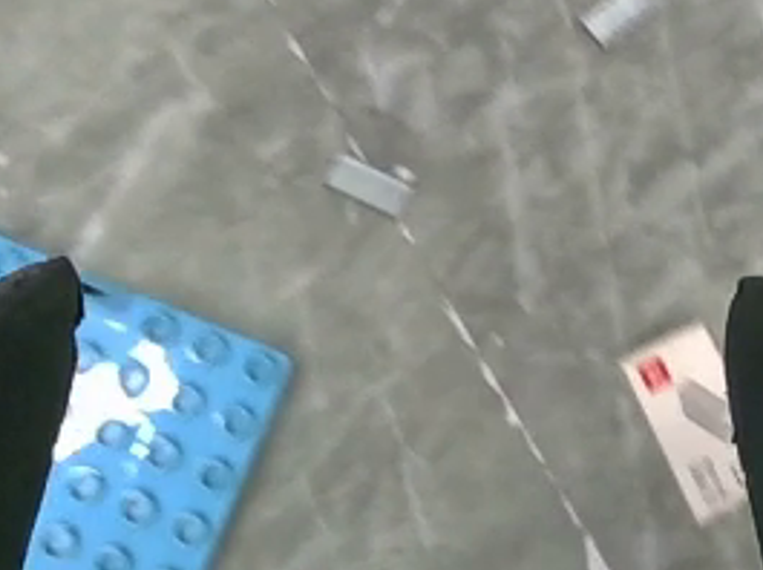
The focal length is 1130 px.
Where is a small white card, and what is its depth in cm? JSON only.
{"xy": [675, 372], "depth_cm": 34.9}
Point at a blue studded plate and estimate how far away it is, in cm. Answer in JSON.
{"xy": [177, 398], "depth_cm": 32.4}
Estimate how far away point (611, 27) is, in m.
0.394
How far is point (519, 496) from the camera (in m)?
0.349
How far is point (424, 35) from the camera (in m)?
0.386
